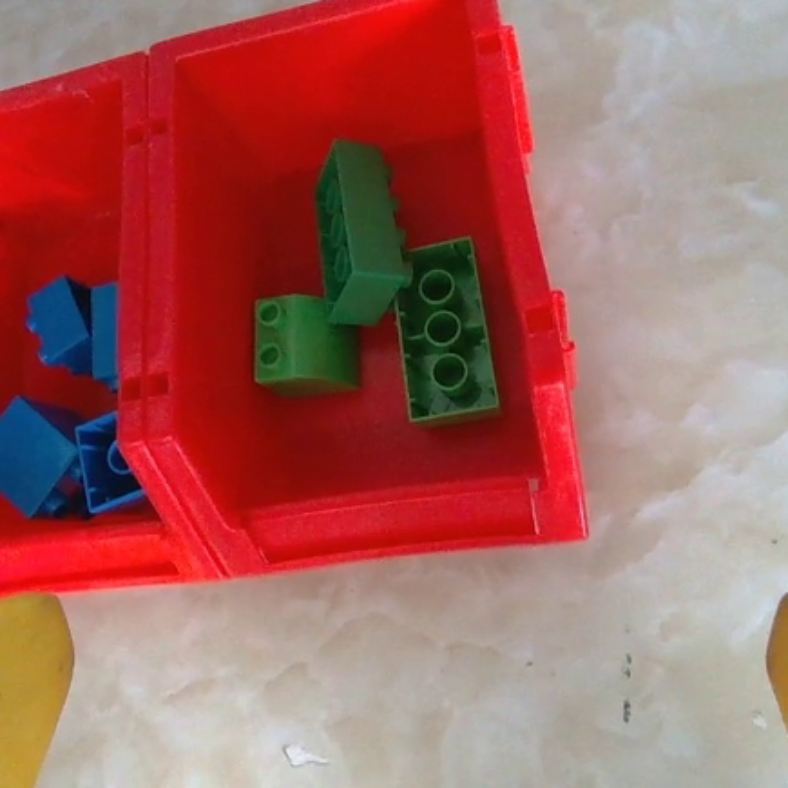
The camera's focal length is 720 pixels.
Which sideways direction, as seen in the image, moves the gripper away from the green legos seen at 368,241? right
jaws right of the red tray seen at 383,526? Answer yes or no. Yes.
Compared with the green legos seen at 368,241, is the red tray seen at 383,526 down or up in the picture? down
